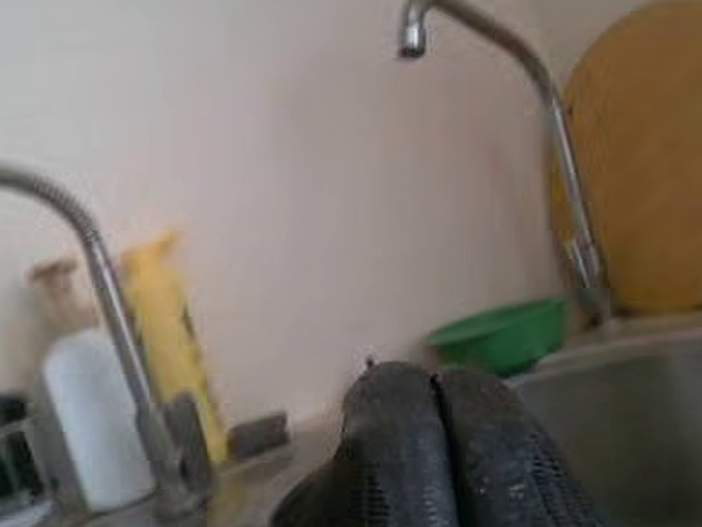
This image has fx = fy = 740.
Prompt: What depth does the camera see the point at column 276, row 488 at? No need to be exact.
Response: 20 inches.

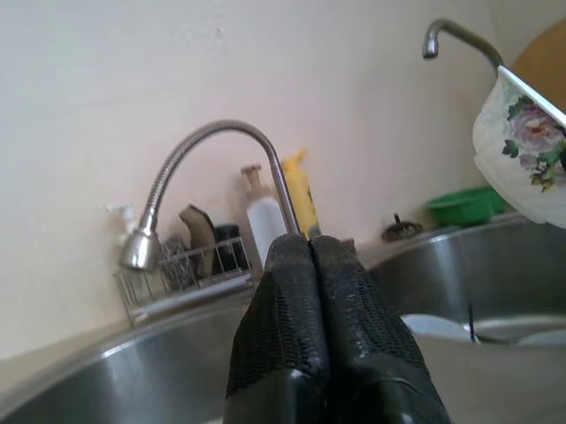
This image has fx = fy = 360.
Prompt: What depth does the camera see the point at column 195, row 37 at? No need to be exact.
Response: 24 inches.

